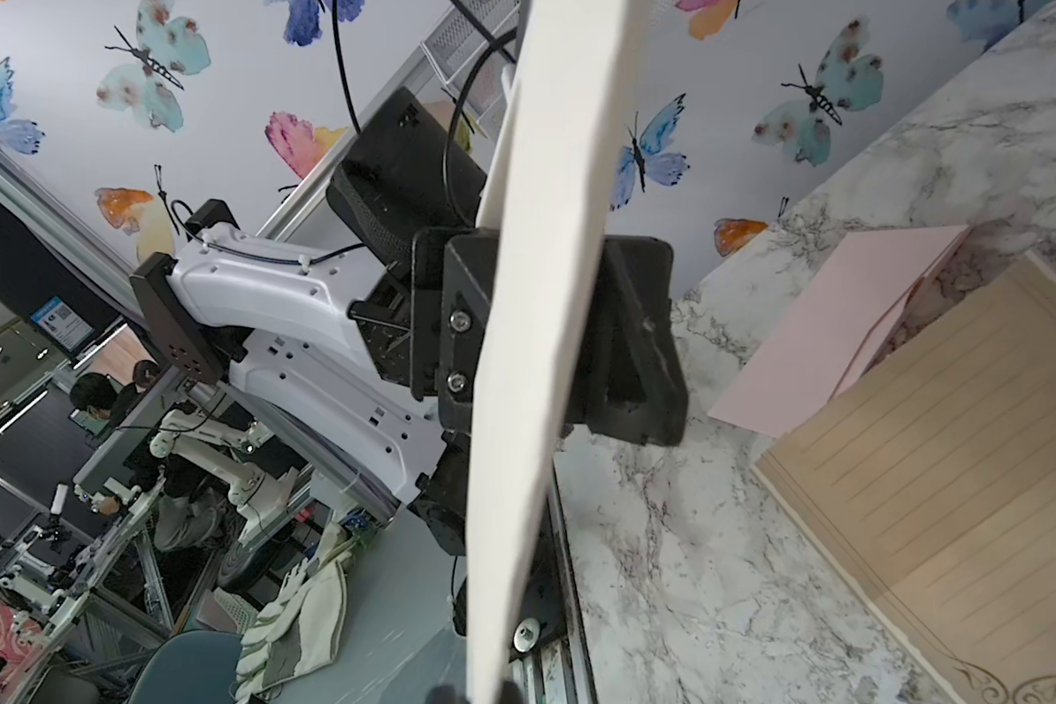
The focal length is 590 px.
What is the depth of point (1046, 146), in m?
0.475
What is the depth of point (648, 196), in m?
0.758
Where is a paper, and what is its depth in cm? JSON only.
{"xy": [820, 349], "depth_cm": 50.6}
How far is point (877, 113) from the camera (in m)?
0.701
